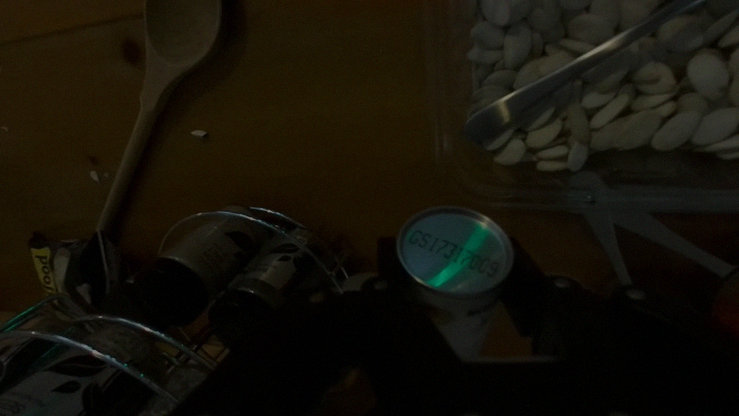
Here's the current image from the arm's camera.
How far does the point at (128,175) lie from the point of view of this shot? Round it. Approximately 14in
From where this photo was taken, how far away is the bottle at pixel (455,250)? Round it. Approximately 6in
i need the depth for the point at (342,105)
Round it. Approximately 11in
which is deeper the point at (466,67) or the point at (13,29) The point at (13,29)
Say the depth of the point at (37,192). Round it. Approximately 17in
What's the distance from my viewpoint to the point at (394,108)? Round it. Approximately 11in
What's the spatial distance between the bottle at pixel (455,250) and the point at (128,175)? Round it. Approximately 13in
